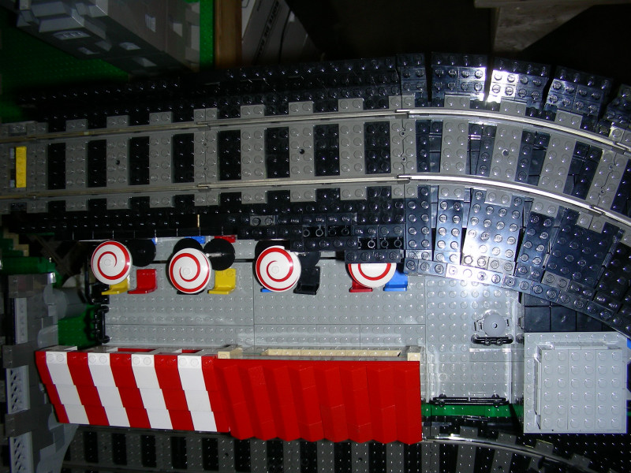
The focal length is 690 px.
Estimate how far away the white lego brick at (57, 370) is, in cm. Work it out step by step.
Endpoints: (56, 351), (62, 385)
Real size ≈ 2.3 cm
Apparent size = √((62 − 56)² + (385 − 351)²) = 35 px
Distance = focal length × real size ÷ apparent size = 690 × 2.3 ÷ 35 = 45.3 cm
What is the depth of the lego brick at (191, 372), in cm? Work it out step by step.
Endpoints: (188, 354), (193, 390)
Real size ≈ 2.3 cm
Apparent size = √((193 − 188)² + (390 − 354)²) = 36 px
Distance = focal length × real size ÷ apparent size = 690 × 2.3 ÷ 36 = 44.1 cm
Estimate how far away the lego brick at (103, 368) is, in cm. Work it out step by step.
Endpoints: (97, 353), (104, 386)
Real size ≈ 2.3 cm
Apparent size = √((104 − 97)² + (386 − 353)²) = 34 px
Distance = focal length × real size ÷ apparent size = 690 × 2.3 ÷ 34 = 46.7 cm
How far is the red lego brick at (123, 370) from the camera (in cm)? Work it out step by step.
Endpoints: (119, 353), (125, 388)
Real size ≈ 2.3 cm
Apparent size = √((125 − 119)² + (388 − 353)²) = 36 px
Distance = focal length × real size ÷ apparent size = 690 × 2.3 ÷ 36 = 44.1 cm
